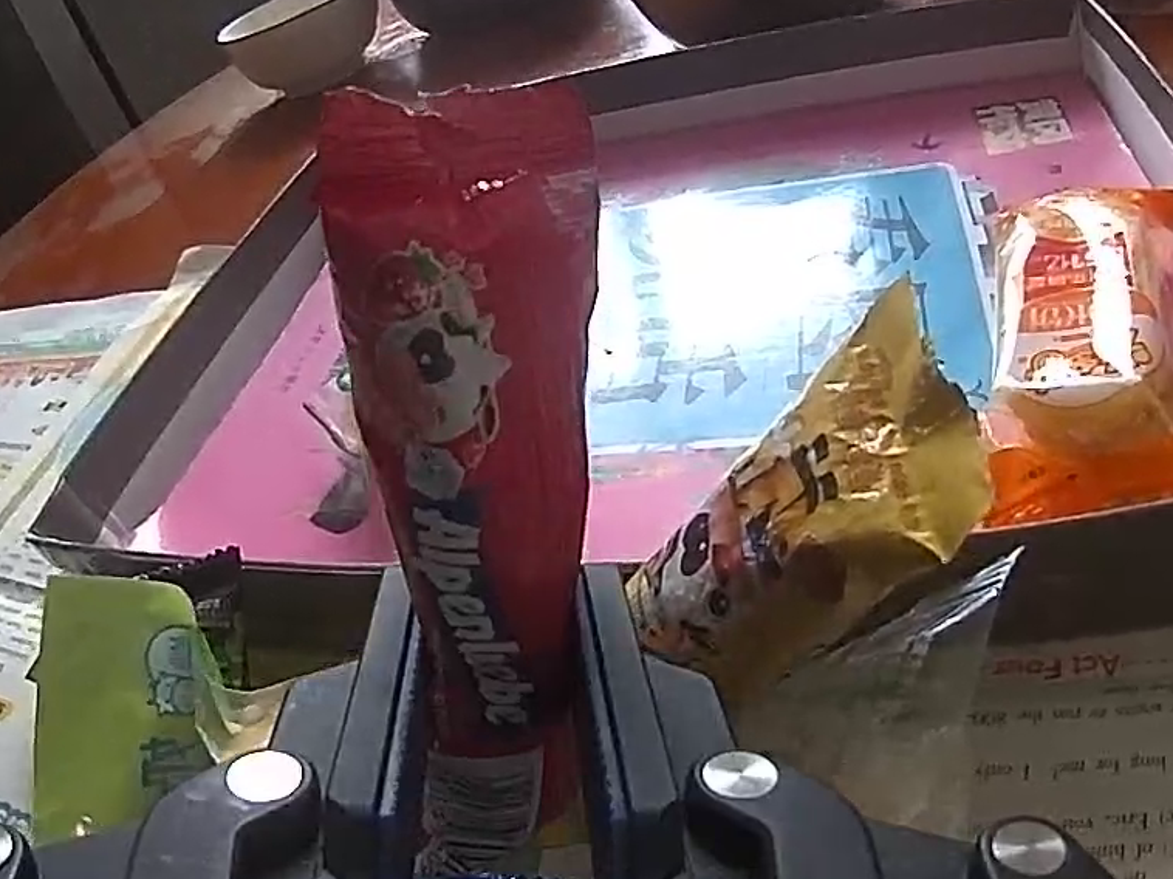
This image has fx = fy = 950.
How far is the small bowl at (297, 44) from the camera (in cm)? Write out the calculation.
True size ~ 9.6 cm
Opposite edges: (243, 72), (376, 6)
Apparent size = sqrt((376 - 243)**2 + (72 - 6)**2) = 148 px
Depth = focal length * true size / apparent size = 950 * 9.6 / 148 = 61.6 cm
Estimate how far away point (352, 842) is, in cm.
7.5
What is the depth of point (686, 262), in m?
0.28
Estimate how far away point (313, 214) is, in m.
0.37
